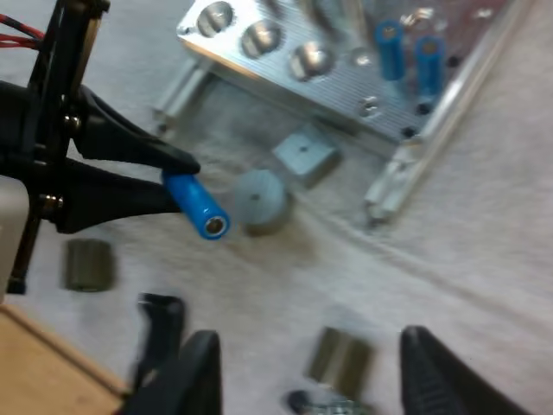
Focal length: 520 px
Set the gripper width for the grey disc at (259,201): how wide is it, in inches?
I'd put it at 1.8 inches.
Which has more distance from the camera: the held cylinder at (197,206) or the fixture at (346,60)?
Probably the fixture.
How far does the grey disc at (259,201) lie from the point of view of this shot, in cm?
About 43.0 centimeters from the camera.
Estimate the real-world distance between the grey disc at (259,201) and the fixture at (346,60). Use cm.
Best guess: 13.2 centimeters.
